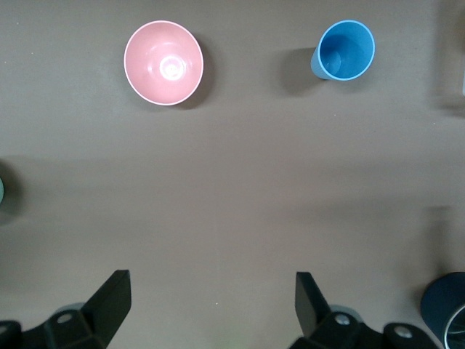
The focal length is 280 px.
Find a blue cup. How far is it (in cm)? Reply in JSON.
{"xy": [344, 52], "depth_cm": 48.4}
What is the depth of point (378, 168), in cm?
54.9
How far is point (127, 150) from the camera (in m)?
0.561
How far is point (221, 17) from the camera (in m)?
0.500
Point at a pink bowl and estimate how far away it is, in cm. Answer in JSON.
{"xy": [163, 58], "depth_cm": 50.8}
